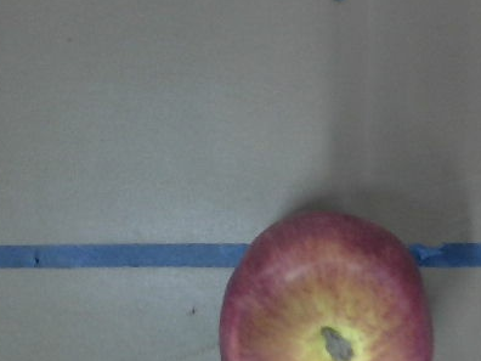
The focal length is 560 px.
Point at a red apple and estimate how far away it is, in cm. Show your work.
Pixel: (327, 339)
Edges: (220, 328), (431, 328)
Apparent span = 431 − 220 = 211 px
True span ≈ 6.6 cm
Distance from the camera = focal length × true span ÷ apparent span = 560 × 6.6 ÷ 211 = 17.5 cm
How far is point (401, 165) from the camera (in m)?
0.22
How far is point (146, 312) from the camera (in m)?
0.24
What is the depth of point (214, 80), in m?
0.22
